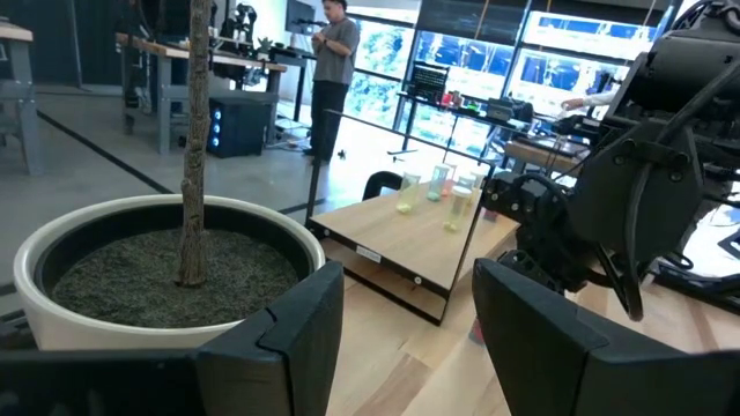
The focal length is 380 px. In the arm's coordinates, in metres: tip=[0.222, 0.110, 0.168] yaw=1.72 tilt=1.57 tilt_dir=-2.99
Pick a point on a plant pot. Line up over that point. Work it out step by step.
Plant pot: pixel (163, 272)
Spot straight below the gripper: below the picture
Gap right in the picture ≈ -0.106 m
Gap up in the picture ≈ 0.070 m
Picture right, in the arm's axes = (cos(yaw), sin(yaw)) = (cos(1.72), sin(1.72)) = (-0.149, 0.989)
Picture up, in the arm's axes = (-sin(yaw), cos(yaw)) = (-0.989, -0.149)
Move = gap right × picture right + gap up × picture up = -0.106 × (-0.149, 0.989) + 0.070 × (-0.989, -0.149) = (-0.053, -0.115) m
New position = tip + move = (0.222, 0.110) + (-0.053, -0.115) = (0.169, -0.005) m
Distance to move = √((-0.053)² + (-0.115)²) = 0.127 m
Lined up already (within 0.02 m)? 0.127 ≥ 0.02, so no
